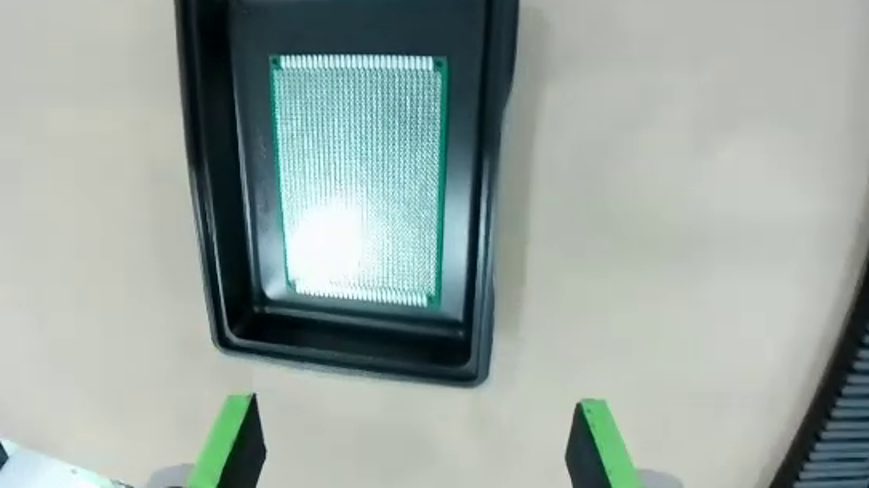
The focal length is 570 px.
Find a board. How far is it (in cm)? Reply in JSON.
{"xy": [360, 180], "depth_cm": 26.1}
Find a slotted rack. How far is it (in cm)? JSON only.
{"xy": [863, 412], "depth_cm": 23.3}
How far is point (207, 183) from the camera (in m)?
0.246
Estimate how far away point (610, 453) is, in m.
0.109
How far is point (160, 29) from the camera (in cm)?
24.8
